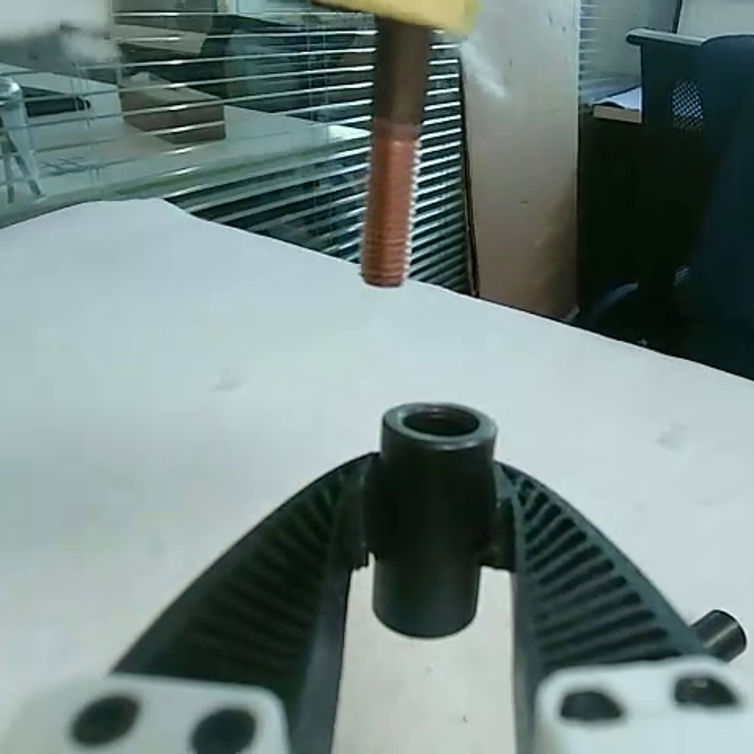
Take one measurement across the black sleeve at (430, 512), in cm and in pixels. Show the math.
Real size ~ 4.4 cm
Opposite edges: (428, 637), (433, 403)
Size in the image = sqrt((433 - 428)**2 + (637 - 403)**2) = 234 px
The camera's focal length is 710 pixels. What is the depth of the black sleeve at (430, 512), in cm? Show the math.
Distance from the camera = focal length * real size / size in the image = 710 * 4.4 / 234 = 13.4 cm
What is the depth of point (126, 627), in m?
0.291
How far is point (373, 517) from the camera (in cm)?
13.2
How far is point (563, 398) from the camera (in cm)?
47.4
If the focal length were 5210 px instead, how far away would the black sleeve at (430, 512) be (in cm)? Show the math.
Distance from the camera = focal length * real size / size in the image = 5210 * 4.4 / 234 = 98.0 cm
